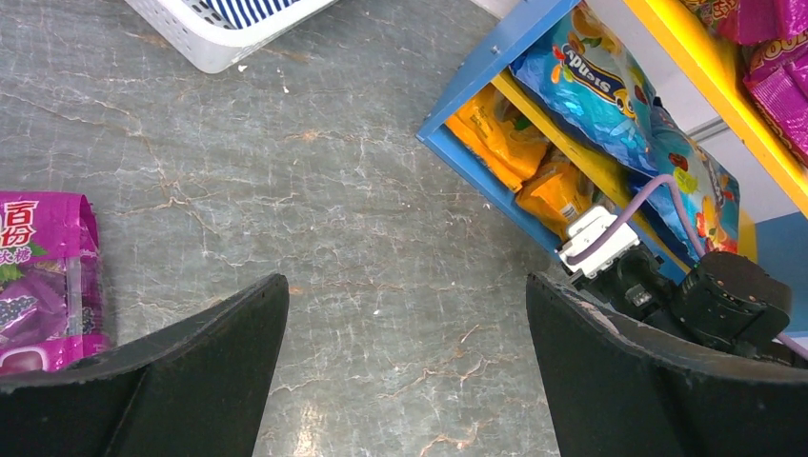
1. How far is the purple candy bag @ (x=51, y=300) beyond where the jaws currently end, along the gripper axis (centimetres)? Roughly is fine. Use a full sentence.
Measured along the approach axis, the fingertips are short of the purple candy bag @ (x=51, y=300) by 4cm.
